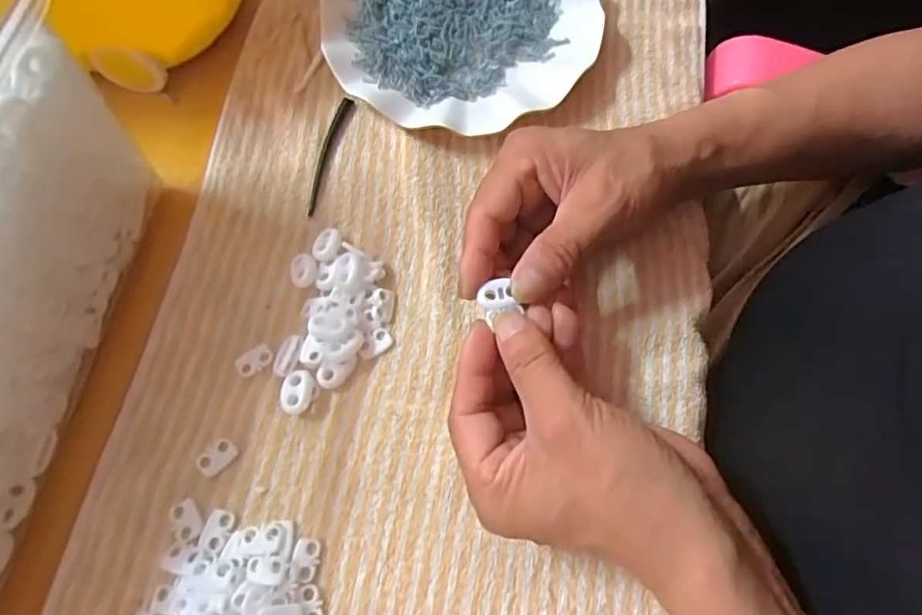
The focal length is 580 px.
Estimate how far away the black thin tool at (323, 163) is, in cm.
36.5
